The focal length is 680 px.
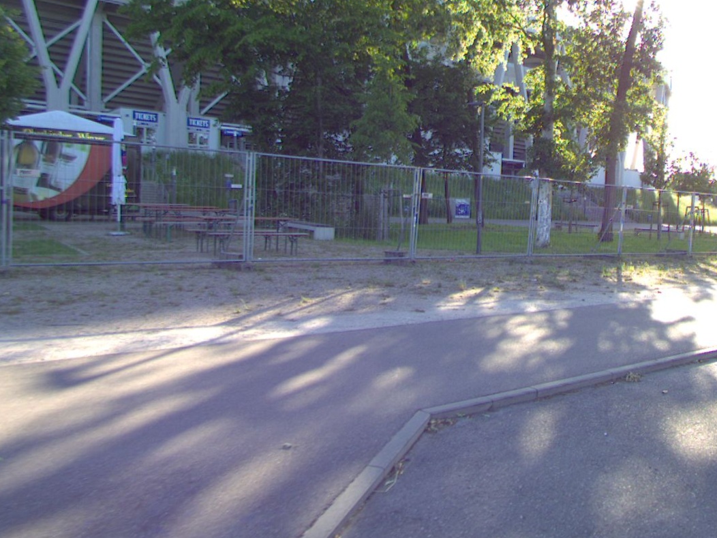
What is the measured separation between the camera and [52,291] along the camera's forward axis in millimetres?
8899

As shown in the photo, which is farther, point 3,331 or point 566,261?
point 566,261

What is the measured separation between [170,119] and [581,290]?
1880 inches

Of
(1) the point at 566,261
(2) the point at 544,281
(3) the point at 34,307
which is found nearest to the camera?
(3) the point at 34,307

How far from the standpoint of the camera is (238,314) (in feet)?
25.8

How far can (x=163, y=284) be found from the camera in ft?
32.1

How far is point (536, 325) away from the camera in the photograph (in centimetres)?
770

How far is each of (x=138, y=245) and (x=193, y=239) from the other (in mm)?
1969

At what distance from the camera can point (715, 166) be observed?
38.3 m

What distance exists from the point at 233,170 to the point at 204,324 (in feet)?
147

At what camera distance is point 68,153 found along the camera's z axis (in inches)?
943

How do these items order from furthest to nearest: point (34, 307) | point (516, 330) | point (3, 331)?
point (34, 307) > point (516, 330) > point (3, 331)

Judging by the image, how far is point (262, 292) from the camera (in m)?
9.21

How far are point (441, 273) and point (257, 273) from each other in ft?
10.4

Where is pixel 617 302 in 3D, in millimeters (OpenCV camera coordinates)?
(3825, 487, 9634)

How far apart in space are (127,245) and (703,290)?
12043 mm

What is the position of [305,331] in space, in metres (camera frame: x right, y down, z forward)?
(-0.52, 0.62, 7.14)

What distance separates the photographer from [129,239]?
17.4 meters

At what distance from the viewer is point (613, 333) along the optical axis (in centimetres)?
733

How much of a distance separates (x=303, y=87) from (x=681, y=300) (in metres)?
19.7

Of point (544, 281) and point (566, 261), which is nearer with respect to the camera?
point (544, 281)

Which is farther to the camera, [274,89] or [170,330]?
[274,89]

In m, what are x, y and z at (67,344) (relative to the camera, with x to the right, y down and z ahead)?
(-2.50, 0.62, 6.37)
